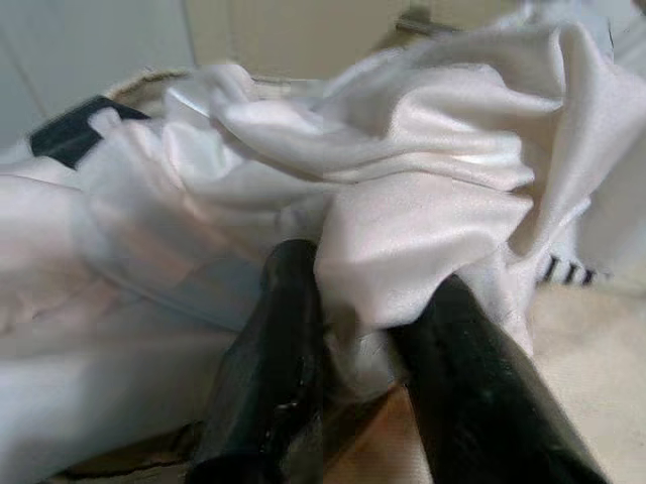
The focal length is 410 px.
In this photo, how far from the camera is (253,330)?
6.4 centimetres

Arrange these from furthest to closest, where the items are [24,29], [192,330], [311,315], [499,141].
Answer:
[24,29] > [192,330] > [499,141] > [311,315]

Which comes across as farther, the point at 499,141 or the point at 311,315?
the point at 499,141

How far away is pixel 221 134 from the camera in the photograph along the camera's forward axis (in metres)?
0.12

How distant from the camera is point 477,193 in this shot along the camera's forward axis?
0.08 meters

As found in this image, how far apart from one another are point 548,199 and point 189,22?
0.47 meters

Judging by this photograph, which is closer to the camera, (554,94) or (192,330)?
(554,94)

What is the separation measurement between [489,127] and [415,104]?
0.02 meters

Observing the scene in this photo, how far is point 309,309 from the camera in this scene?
0.07m

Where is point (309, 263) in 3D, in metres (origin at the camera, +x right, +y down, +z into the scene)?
(-0.003, 0.005, 0.075)

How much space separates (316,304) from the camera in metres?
0.07

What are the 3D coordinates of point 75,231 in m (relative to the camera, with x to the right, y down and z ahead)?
(-0.076, -0.002, 0.125)

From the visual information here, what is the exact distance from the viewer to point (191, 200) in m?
0.12

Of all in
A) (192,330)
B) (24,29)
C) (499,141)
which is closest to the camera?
(499,141)

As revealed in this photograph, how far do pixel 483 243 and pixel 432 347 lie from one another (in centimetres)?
2.3

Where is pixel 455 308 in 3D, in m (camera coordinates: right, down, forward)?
(0.021, 0.011, 0.065)

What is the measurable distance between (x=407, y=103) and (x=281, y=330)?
0.05 meters

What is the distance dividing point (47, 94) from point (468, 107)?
1.324 feet

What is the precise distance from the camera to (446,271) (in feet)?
0.23

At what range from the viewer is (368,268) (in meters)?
0.07

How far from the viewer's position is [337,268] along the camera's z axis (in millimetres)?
68

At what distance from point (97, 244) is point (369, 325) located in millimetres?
96

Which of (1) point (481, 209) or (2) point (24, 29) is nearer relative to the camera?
(1) point (481, 209)
